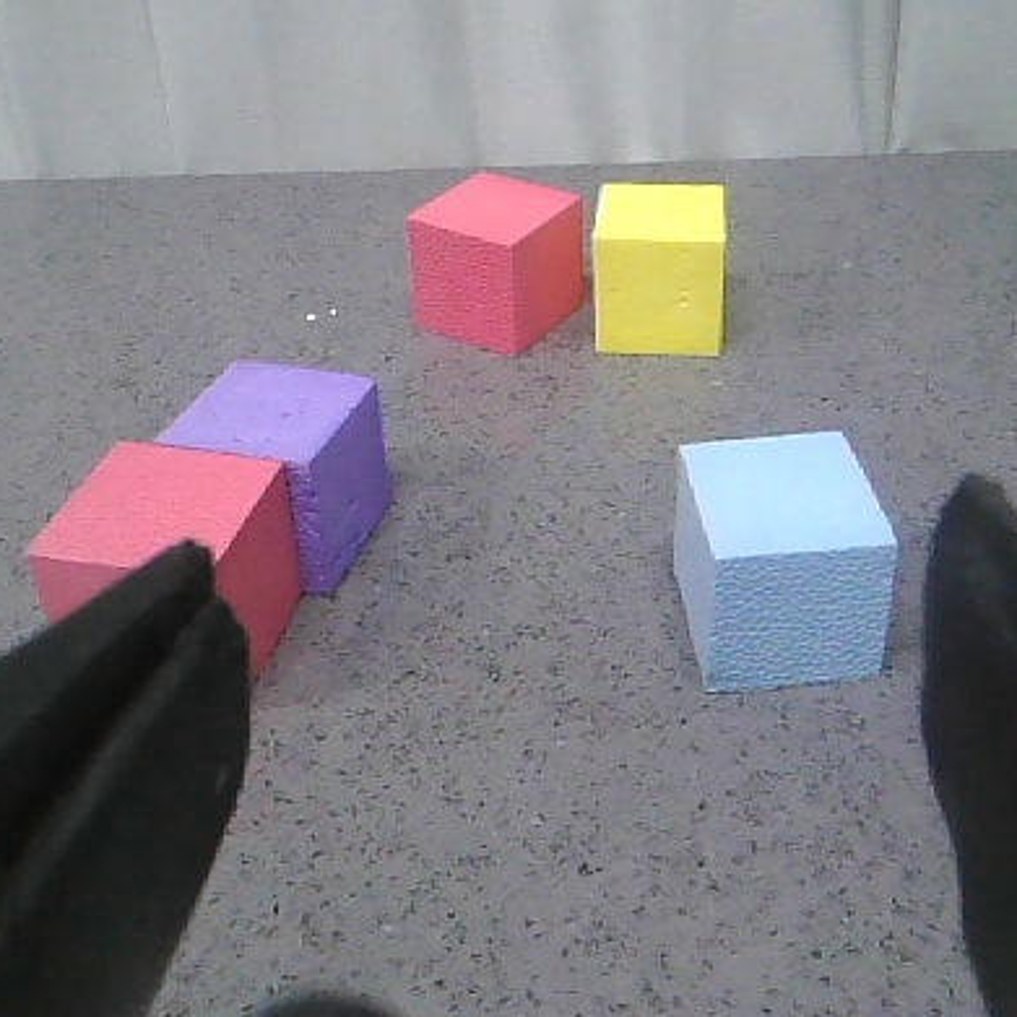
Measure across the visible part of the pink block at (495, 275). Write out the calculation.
Real size ≈ 8.8 cm
Edges: (495, 175), (495, 349)
Size in pixels = 349 − 175 = 174 px
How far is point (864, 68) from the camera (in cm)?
78.2
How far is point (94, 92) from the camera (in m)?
0.758
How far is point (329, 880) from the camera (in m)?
0.365
